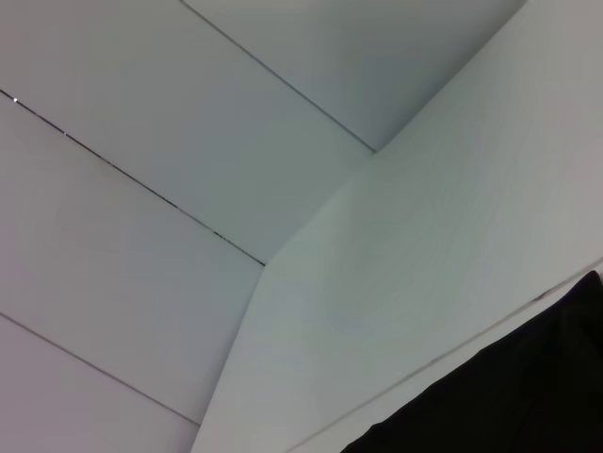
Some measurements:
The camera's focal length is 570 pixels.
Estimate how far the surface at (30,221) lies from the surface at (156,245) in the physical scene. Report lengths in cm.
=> approx. 22.5 centimetres
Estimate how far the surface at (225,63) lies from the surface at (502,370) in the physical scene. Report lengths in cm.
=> approx. 74.3 centimetres
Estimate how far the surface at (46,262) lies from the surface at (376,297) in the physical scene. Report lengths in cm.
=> approx. 61.5 centimetres
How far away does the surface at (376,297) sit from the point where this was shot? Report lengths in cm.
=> approx. 66.7 centimetres
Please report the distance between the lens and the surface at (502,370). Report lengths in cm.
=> approx. 38.7 centimetres
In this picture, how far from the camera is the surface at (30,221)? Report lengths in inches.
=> approx. 39.4 inches
